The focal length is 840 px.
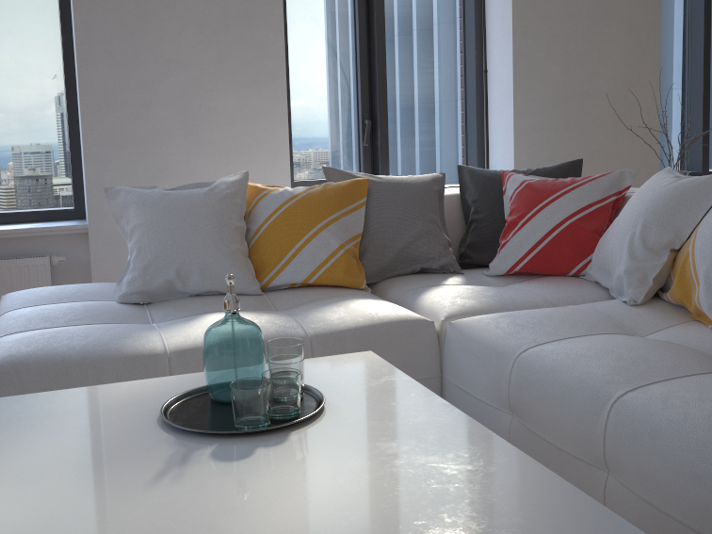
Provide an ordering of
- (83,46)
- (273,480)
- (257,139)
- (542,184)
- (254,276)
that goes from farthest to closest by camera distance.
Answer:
1. (257,139)
2. (83,46)
3. (542,184)
4. (254,276)
5. (273,480)

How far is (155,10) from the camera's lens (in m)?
3.93

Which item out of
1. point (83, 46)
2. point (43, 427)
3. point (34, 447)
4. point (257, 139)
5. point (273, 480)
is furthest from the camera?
point (257, 139)

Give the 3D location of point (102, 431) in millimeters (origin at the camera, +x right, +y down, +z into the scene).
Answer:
(-482, 312, 1602)

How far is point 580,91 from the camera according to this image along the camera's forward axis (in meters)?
4.76

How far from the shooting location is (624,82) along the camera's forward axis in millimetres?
4851

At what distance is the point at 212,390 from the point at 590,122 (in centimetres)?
366

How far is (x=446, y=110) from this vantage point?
5.00 meters

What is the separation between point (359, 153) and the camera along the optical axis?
4.85m

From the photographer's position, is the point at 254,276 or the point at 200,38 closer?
the point at 254,276

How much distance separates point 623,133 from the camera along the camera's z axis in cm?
489

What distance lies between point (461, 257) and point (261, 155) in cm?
129

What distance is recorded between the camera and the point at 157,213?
9.79ft

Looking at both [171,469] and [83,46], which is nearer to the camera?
[171,469]

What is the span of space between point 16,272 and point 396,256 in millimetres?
1887

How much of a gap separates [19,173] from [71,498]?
3.32m

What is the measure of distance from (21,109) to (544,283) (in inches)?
111

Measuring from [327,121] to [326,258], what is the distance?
1.91 meters

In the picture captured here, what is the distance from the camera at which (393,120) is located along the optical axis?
4.90m

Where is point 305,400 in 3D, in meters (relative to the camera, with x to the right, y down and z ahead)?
(-0.10, 0.28, 1.74)

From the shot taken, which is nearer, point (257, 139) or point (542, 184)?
point (542, 184)

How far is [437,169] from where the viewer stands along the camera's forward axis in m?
5.04

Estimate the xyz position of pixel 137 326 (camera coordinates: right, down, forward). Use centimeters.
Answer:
(-67, 18, 257)
